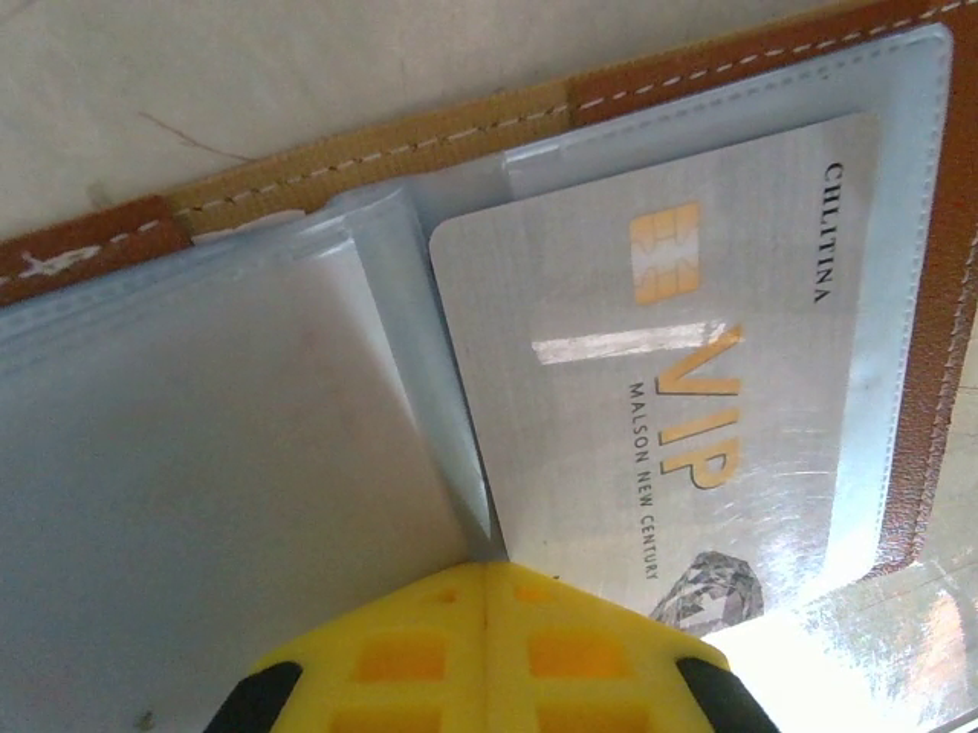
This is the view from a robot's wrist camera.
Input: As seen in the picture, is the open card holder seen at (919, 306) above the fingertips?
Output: Yes.
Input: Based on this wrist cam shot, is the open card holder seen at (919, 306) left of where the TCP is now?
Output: no
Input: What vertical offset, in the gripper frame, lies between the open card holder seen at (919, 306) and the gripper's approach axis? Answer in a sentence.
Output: Seen from the wrist camera, the open card holder seen at (919, 306) sits off the gripper axis vertically, at 4.2cm up.
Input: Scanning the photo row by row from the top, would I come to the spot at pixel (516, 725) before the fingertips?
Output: No.
